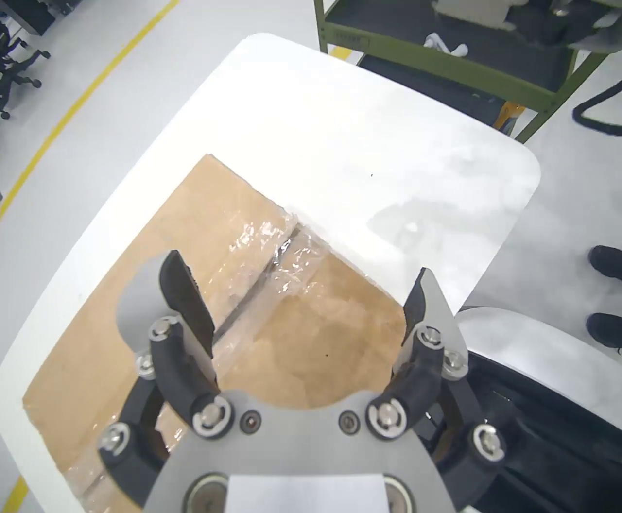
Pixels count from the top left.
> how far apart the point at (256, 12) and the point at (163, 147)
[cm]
Approximately 163.6 centimetres.
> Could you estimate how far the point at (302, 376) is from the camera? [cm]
Somewhere near 15.6 centimetres.
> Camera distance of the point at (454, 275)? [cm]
Roughly 30.6 centimetres.
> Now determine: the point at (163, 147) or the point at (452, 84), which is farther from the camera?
I think the point at (452, 84).
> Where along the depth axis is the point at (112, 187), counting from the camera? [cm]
About 125.2 centimetres.
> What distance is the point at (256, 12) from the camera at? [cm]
Roughly 136.5 centimetres.
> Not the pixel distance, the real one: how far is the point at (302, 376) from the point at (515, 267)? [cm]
About 110.4 centimetres apart.
